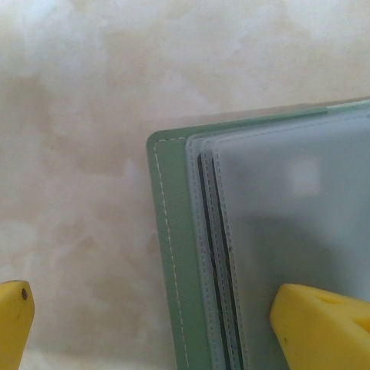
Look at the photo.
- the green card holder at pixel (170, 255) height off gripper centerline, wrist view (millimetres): up: 9
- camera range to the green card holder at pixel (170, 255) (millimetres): 98
